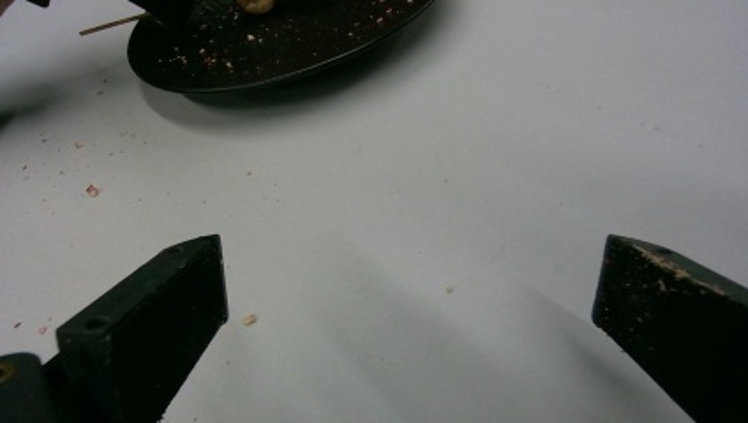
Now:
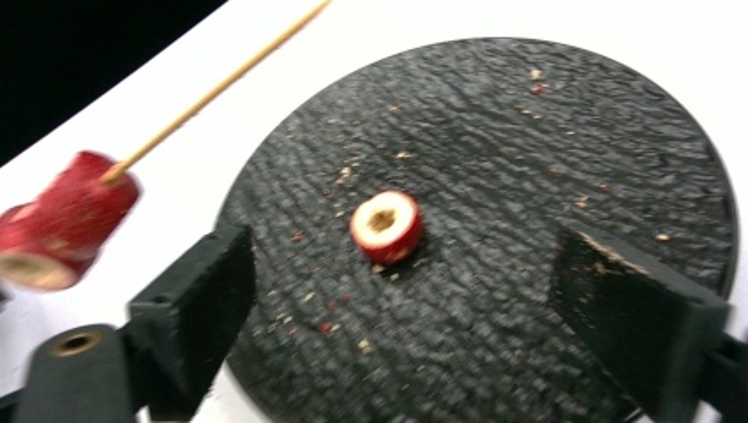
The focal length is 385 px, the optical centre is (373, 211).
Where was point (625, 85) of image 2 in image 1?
out of view
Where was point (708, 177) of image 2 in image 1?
out of view
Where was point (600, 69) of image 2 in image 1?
out of view
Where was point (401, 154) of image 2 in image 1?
out of view
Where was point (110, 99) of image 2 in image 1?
out of view
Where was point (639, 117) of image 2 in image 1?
out of view
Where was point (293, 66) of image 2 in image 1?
out of view
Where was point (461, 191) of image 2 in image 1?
out of view
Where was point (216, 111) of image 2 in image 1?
out of view
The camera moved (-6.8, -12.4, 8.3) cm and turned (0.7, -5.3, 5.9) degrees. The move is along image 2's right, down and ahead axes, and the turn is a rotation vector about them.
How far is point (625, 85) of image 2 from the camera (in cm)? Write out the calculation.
In image 1: out of view, so can't triangulate
Estimated depth: about 15.9 cm
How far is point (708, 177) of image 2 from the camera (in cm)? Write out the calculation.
In image 1: out of view, so can't triangulate
Estimated depth: about 12.6 cm
